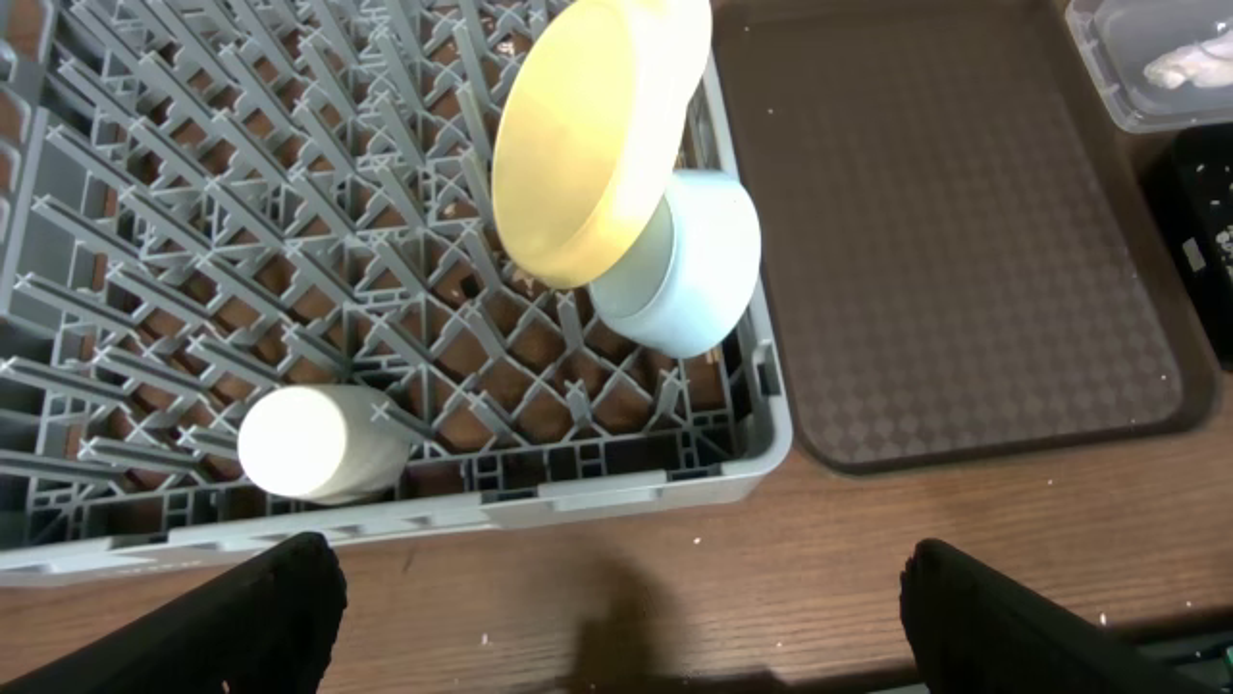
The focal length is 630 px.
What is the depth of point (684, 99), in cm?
31.9
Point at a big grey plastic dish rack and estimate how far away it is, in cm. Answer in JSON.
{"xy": [139, 500], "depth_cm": 40.7}
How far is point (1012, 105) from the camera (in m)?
0.502
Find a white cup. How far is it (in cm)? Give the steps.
Position in the image: (669, 297)
Edges: (635, 340), (746, 193)
Size in the image = √((746 − 635)² + (340 − 193)²) = 184 px
Physical size ≈ 10.3 cm
Distance = focal length × physical size / size in the image = 630 × 10.3 / 184 = 35.3 cm
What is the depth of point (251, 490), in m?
0.407
